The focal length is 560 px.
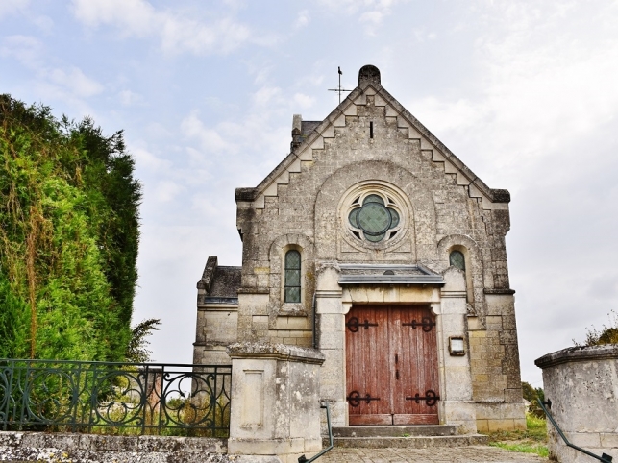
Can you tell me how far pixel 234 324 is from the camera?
14.9 meters

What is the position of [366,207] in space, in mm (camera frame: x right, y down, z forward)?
(1404, -573, 13509)

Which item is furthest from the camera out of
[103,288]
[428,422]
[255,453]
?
[428,422]

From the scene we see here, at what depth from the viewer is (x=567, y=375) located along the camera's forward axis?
6772 millimetres

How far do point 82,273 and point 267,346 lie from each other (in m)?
3.25

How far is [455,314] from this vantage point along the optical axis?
11440mm

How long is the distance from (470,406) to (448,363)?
91 centimetres

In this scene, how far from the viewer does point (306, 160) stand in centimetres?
1363

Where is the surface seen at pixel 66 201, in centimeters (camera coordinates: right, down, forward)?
(-337, -42, 772)

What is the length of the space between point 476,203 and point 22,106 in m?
9.88

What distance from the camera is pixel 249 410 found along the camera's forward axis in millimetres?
6379

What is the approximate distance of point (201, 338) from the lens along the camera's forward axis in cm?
1477

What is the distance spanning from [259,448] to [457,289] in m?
6.54

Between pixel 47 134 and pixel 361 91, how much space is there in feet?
26.0

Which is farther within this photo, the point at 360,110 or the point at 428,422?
the point at 360,110

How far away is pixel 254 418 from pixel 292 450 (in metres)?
0.58

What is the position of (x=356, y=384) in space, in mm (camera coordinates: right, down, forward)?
(985, 3201, 11602)

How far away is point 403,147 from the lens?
45.6ft

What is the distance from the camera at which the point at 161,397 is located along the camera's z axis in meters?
6.66

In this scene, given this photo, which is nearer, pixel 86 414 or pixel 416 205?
pixel 86 414

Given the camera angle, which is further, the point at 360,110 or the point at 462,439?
the point at 360,110

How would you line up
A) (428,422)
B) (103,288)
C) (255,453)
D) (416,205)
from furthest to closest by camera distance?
(416,205) > (428,422) > (103,288) > (255,453)

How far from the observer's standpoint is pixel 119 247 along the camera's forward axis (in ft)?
40.3
